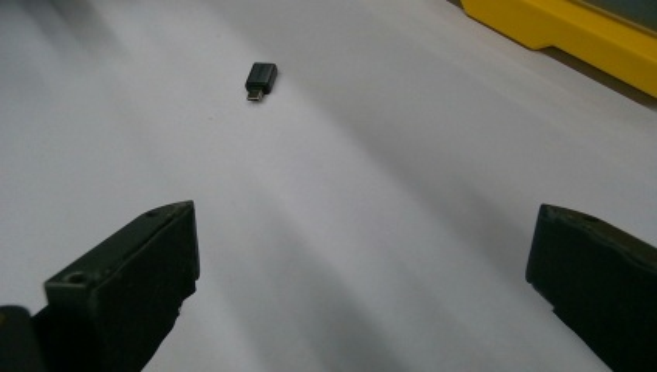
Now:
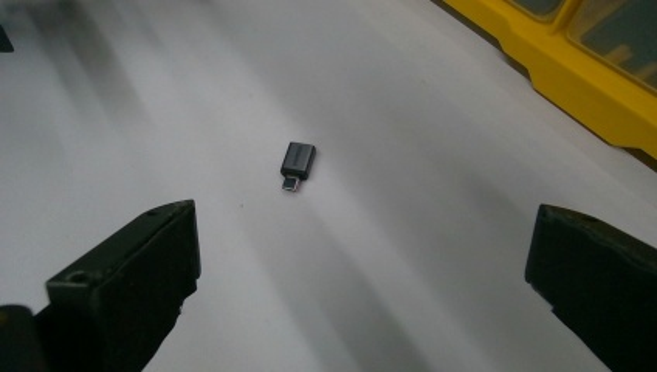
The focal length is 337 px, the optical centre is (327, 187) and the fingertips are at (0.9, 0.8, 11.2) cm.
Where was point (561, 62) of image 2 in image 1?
out of view
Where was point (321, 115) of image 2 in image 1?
[282, 45]
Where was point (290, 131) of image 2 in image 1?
[254, 57]
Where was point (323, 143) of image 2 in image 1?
[283, 65]
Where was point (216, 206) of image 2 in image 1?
[187, 122]
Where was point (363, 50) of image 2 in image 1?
out of view
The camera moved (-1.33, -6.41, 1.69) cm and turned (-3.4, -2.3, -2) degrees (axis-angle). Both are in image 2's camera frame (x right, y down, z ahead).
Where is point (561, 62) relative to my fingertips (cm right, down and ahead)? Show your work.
In image 1: out of view, so can't triangulate
Estimated depth: about 16.5 cm
Right of the camera = (x - centre x) * depth / focal length = (561 - 327) * 16.5 / 337 = 11.5 cm
Down from the camera = (y - centre y) * depth / focal length = (62 - 187) * 16.5 / 337 = -6.1 cm
Offset = (right, down, depth) - fingertips = (11.5, -6.1, 16.5) - (0.9, 0.8, 11.2) = (10.6, -6.9, 5.3) cm
Would the fingertips close on that exact spot? no
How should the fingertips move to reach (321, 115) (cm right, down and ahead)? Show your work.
In image 1: (282, 45)
Lens distortion: small
With the camera's turn undone = (282, 45) rotated by (3.4, 2.3, 2) degrees = (300, 20)
Disparity in y = 20 - 115 = -95 px
Pixels from centre = 20 - 187 = -167 px
Depth = (focal length * move down - pixels from centre * move ahead) / disparity = (337 * (-6.41) - (-167) * 1.69) / (-95) = (-2160.17 - (-282.23)) / (-95) = -1877.94 / (-95) = 19.8 cm
Right of the camera = (x - centre x) * depth / focal length = (321 - 327) * 19.8 / 337 = -0.4 cm
Down from the camera = (y - centre y) * depth / focal length = (115 - 187) * 19.8 / 337 = -4.2 cm
Offset = (right, down, depth) - fingertips = (-0.4, -4.2, 19.8) - (0.9, 0.8, 11.2) = (-1.3, -5.0, 8.6) cm
Would the fingertips close on that exact spot? no
